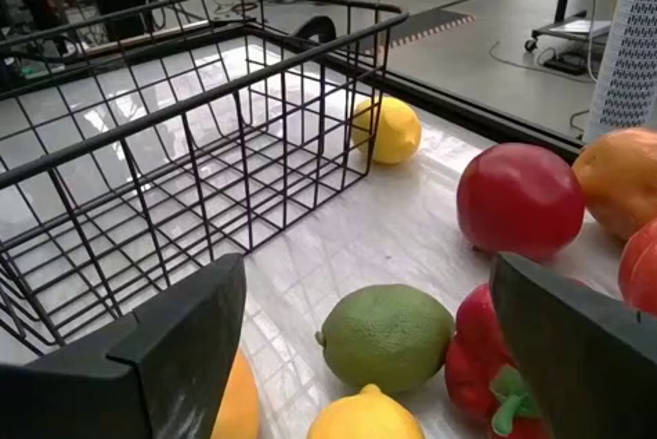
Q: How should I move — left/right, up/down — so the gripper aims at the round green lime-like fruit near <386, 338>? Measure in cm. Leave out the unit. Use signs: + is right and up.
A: [1.7, -7.3]
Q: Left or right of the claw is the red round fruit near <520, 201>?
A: right
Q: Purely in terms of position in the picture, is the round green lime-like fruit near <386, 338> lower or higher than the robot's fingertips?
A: lower
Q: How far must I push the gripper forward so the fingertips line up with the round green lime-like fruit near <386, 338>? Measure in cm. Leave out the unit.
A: 7.0
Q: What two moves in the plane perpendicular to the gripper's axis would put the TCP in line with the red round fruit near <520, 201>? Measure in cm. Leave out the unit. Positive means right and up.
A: [10.0, -3.6]
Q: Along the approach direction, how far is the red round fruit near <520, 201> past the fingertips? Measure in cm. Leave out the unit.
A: 14.2
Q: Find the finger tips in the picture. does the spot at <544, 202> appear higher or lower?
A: higher
